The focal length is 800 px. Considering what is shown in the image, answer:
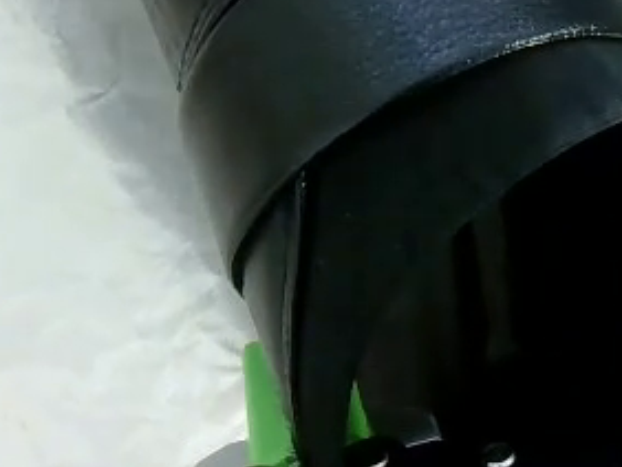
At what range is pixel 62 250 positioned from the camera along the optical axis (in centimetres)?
20.5

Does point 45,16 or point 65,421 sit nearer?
point 45,16

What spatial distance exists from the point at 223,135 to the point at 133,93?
9.1 centimetres

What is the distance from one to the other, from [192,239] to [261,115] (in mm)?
112

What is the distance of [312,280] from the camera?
0.09 meters

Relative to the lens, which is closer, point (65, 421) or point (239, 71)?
point (239, 71)

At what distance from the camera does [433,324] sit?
0.13 meters

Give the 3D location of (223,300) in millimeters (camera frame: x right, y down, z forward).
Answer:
(-23, 18, 210)

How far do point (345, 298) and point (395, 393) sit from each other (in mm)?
51

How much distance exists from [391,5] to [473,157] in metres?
0.02

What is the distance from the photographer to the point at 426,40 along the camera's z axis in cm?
8.4

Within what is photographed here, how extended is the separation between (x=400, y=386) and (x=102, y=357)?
4.49 inches

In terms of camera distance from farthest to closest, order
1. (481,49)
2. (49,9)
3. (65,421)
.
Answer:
(65,421), (49,9), (481,49)

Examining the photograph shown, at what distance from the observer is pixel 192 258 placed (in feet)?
0.67

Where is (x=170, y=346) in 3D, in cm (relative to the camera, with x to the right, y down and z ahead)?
(-3.7, 3.1, 21.1)

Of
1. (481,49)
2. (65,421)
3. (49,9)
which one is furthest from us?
(65,421)

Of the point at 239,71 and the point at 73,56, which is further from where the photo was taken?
the point at 73,56

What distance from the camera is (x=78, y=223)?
19.8 centimetres

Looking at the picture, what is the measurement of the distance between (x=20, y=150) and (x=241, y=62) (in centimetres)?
11.6

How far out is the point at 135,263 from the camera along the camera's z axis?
200mm

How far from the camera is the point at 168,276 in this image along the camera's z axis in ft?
0.67

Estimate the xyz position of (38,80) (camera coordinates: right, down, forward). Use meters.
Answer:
(-0.063, -0.036, 0.176)

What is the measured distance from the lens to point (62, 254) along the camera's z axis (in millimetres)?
207
